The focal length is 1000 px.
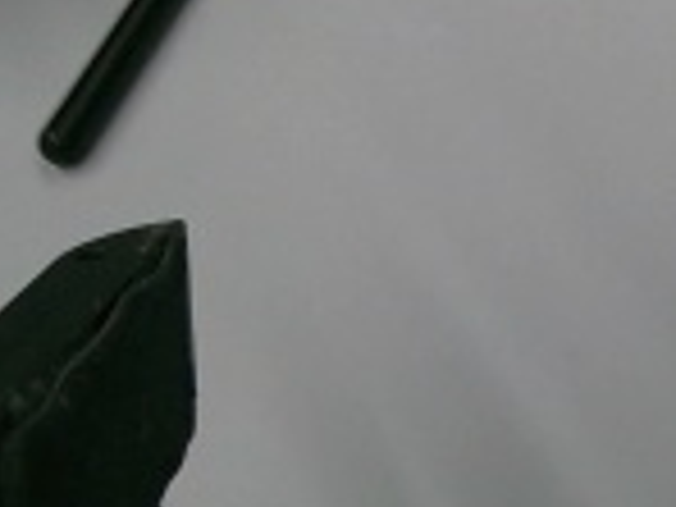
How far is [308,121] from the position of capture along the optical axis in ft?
0.856

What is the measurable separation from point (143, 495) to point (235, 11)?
0.723 ft

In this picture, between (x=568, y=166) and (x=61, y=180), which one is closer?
(x=568, y=166)

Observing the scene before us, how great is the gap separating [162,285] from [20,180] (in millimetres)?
190

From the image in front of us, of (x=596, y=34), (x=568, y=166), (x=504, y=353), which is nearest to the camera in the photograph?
(x=504, y=353)

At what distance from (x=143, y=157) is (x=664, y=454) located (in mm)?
149

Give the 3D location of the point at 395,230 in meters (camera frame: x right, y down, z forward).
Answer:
(0.014, -0.006, 0.237)

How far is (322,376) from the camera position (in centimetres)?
22.0

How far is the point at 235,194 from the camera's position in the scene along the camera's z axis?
0.252 metres

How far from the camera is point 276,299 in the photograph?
0.762ft

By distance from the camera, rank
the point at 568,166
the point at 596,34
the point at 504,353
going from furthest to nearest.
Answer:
the point at 596,34 > the point at 568,166 > the point at 504,353

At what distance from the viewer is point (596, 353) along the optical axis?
0.210 meters

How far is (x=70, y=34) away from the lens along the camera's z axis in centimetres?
29.4

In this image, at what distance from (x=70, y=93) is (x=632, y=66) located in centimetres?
14.7

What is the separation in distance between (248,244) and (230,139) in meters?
0.034

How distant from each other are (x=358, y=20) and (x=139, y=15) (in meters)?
0.060

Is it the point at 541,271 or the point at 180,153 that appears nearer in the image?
the point at 541,271

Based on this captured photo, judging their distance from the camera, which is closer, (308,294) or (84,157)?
(308,294)

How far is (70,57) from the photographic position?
289 mm

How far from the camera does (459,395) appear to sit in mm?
211

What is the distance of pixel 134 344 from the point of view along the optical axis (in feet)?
0.278

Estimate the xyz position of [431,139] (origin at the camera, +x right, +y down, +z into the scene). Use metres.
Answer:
(0.024, -0.029, 0.250)

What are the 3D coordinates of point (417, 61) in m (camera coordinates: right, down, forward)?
(0.022, -0.052, 0.266)
